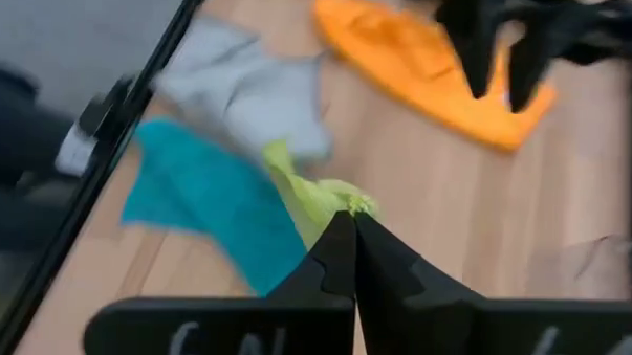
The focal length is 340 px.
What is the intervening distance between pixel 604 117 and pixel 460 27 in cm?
48.8

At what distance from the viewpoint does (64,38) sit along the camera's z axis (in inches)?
40.78

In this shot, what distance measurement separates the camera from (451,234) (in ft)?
1.518

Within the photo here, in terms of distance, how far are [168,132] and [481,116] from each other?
1.466 ft

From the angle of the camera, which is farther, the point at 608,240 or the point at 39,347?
the point at 608,240

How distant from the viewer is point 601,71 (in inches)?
23.10

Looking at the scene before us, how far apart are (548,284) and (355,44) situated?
1.438 ft

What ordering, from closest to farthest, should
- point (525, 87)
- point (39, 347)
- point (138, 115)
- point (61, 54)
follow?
point (525, 87) < point (39, 347) < point (138, 115) < point (61, 54)

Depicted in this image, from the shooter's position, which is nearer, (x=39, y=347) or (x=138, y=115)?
(x=39, y=347)

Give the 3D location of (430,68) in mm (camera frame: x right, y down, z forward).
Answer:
(174, -165, 514)

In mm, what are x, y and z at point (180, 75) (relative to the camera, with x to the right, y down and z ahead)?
(-178, -134, 450)

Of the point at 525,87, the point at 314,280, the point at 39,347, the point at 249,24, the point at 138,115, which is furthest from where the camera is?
the point at 249,24

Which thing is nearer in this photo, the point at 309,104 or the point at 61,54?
the point at 309,104

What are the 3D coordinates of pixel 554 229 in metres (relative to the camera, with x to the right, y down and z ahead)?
(0.345, 0.076, 0.485)

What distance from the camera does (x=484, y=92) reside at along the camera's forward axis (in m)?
0.221

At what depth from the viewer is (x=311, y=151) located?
1.447 ft

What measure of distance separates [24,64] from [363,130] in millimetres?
1095

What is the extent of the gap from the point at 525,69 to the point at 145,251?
16.56 inches

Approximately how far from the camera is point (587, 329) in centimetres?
3.6

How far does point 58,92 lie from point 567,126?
125.1 cm

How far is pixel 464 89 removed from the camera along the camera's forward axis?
525mm

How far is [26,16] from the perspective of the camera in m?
1.130

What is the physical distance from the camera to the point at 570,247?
0.479m
